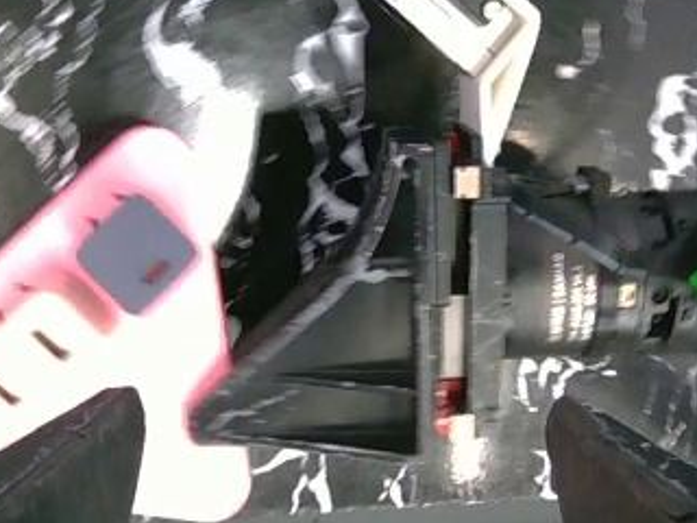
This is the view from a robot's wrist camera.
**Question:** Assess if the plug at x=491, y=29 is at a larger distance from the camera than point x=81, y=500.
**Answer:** Yes

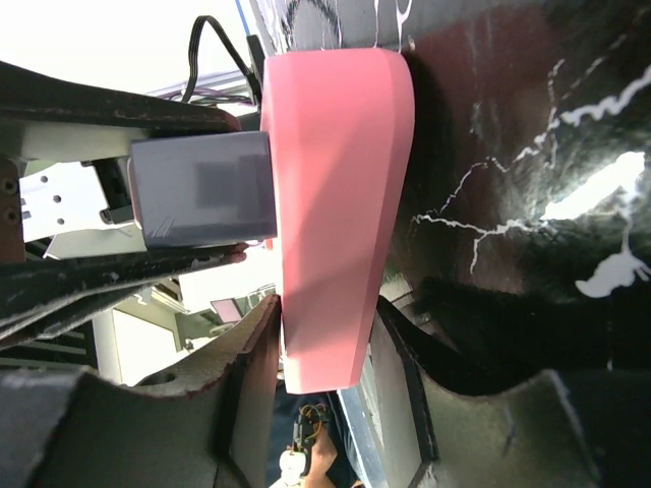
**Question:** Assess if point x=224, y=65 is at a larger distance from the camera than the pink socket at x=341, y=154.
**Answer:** Yes

